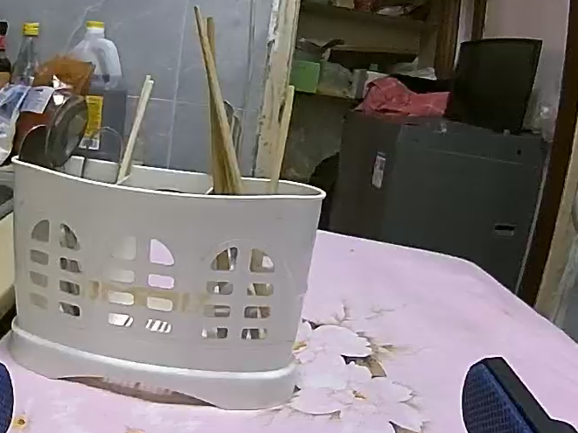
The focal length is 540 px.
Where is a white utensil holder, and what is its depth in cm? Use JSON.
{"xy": [153, 283], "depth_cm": 28.9}
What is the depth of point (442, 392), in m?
0.344
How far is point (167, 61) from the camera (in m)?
0.969
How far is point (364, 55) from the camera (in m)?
2.175
